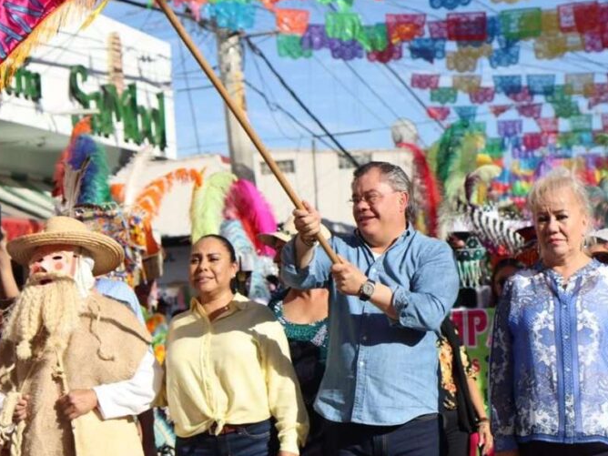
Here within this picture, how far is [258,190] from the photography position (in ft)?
36.9

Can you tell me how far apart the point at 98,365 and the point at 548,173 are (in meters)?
1.98

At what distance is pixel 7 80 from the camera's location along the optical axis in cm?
494

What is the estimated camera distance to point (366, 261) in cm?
496

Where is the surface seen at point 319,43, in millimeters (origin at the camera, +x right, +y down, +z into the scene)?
(180, -2220, 14721)

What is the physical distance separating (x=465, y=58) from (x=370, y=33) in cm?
223

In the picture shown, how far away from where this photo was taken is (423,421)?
15.6 feet

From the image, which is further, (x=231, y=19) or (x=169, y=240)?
(x=169, y=240)

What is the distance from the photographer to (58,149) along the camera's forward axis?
62.8ft

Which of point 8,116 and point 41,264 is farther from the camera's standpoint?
point 8,116

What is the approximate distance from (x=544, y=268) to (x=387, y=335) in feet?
2.18

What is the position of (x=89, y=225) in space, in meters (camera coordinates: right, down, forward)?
(-1.49, -0.02, 8.49)

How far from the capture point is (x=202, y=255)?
5.44 m

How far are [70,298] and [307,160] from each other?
44336mm

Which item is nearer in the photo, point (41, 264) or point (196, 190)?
point (41, 264)

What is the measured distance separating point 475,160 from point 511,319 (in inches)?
447

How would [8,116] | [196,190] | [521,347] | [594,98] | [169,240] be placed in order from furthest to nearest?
[169,240] → [594,98] → [8,116] → [196,190] → [521,347]

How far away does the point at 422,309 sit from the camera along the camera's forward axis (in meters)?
4.61

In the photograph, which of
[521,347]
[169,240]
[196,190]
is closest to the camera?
[521,347]

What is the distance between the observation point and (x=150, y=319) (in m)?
9.19

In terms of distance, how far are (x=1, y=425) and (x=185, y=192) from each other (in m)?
38.1

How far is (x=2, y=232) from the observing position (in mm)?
7210

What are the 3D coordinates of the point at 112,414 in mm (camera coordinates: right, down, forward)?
(-774, 753, 4926)
